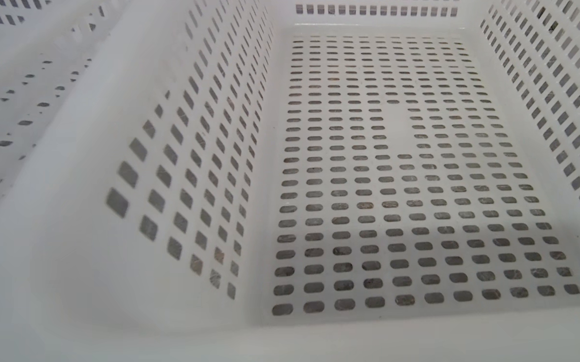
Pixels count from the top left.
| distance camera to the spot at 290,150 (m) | 0.236 |
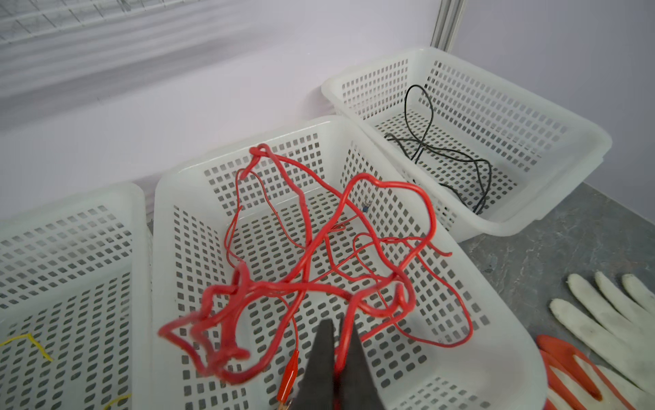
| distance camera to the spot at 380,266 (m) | 0.310 |
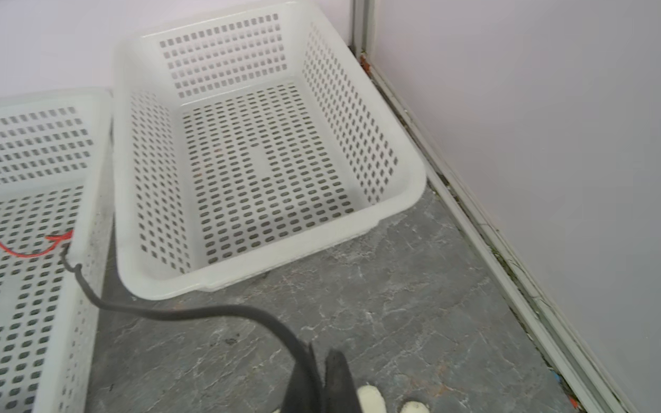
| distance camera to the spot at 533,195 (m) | 0.382 |
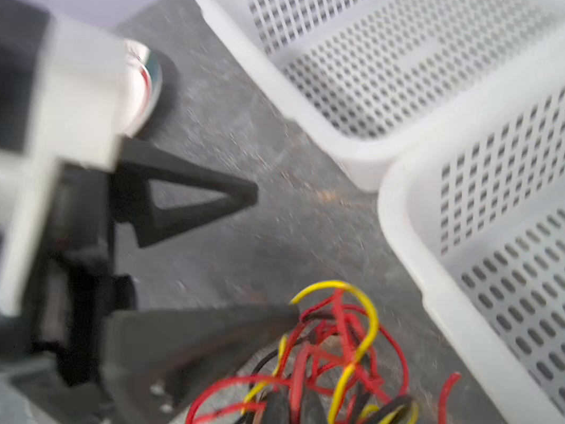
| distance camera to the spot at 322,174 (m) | 0.320 |
